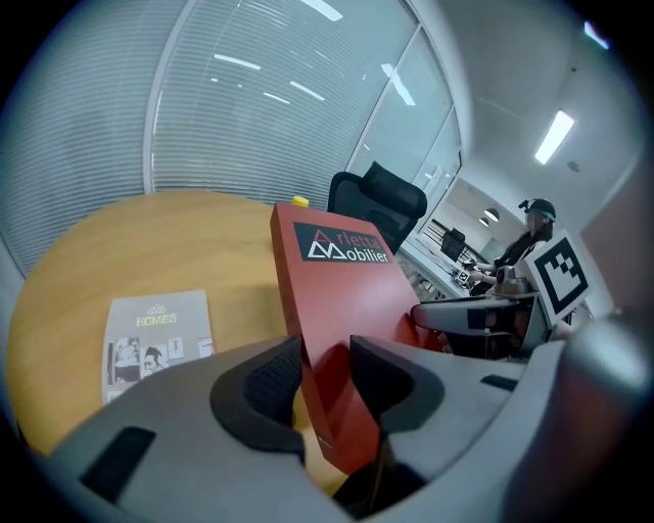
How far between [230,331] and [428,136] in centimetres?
210.1

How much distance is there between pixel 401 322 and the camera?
0.441ft

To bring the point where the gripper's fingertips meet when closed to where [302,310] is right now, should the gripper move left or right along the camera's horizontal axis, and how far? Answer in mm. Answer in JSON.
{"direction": "left", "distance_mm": 25}

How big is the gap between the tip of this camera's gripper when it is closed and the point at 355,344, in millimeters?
22

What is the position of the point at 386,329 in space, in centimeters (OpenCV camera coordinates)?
(5.3, 5.9, 12.5)

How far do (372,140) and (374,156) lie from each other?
139mm

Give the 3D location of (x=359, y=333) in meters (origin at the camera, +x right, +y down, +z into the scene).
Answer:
(0.026, 0.056, 0.114)

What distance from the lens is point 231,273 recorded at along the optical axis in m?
0.311

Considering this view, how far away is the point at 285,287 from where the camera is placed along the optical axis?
0.118 meters

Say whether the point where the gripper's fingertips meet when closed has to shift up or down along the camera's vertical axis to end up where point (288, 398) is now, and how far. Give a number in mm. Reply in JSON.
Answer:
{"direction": "down", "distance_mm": 27}

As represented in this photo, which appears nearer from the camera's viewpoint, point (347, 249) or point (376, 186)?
point (347, 249)

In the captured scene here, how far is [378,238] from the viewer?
19.3 cm

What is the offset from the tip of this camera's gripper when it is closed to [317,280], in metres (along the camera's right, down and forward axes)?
(-0.015, -0.039, 0.012)

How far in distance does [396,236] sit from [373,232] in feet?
2.102

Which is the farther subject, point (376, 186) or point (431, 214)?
point (431, 214)

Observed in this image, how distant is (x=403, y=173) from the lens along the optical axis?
1365 mm

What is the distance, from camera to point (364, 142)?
89.0 cm

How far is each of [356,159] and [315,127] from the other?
0.400 metres

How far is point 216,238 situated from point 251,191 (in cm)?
47.4

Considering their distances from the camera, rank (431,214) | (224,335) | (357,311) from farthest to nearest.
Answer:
(431,214) > (224,335) > (357,311)

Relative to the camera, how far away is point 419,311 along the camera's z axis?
0.136 m

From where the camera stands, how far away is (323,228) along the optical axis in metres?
0.152

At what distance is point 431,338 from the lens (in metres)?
0.139

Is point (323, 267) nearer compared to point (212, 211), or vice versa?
point (323, 267)

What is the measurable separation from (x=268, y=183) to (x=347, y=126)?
0.593 metres

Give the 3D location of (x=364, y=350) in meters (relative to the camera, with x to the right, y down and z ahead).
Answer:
(0.022, 0.051, 0.080)

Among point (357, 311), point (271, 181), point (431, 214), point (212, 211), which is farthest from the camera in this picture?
point (431, 214)
